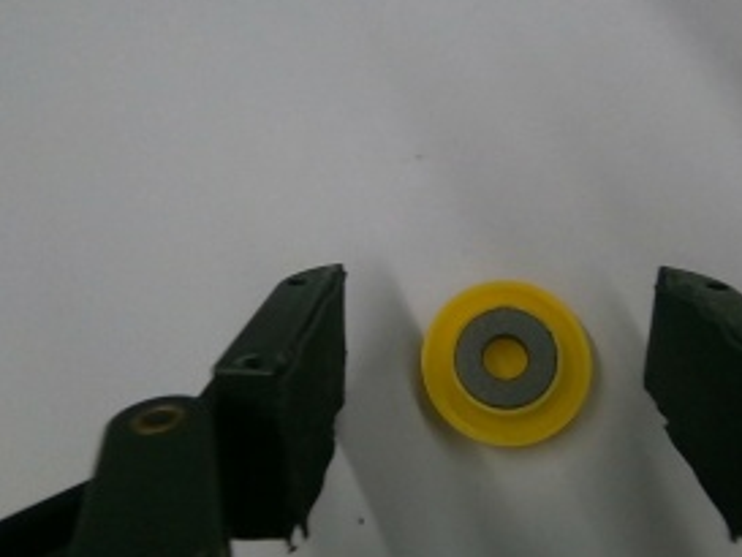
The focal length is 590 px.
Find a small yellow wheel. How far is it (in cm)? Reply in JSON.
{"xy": [506, 351], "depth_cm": 10.9}
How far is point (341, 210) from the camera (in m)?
0.125
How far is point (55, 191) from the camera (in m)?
0.131
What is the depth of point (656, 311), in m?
0.089
